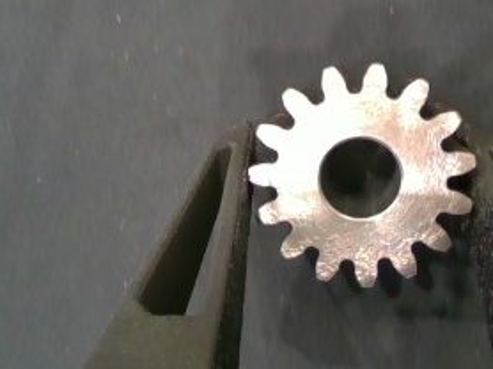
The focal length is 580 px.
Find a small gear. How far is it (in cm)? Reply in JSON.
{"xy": [367, 190], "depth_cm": 12.8}
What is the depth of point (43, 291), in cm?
14.4
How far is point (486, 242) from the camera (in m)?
0.10
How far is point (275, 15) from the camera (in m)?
0.13
